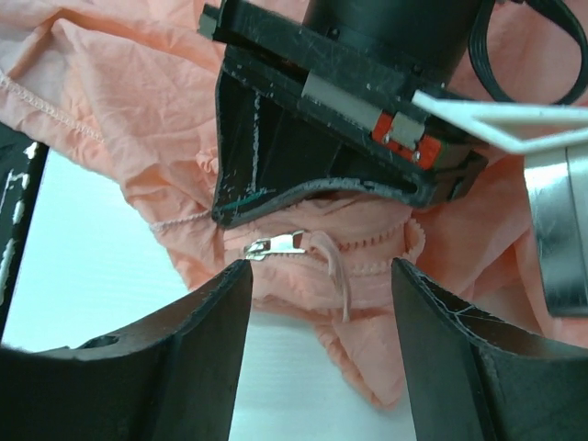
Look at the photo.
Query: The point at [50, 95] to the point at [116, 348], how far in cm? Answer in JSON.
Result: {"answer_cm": 20.4}
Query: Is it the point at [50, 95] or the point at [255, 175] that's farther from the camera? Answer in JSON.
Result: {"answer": "point at [50, 95]"}
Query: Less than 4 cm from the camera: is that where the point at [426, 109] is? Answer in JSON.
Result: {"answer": false}
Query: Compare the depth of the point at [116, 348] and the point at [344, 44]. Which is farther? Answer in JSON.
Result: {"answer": "point at [344, 44]"}
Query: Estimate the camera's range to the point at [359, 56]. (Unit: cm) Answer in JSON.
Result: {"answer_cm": 10.8}
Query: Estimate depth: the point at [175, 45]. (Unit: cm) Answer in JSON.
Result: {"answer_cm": 23.2}
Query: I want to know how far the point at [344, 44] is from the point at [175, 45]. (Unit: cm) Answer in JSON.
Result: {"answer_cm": 15.0}
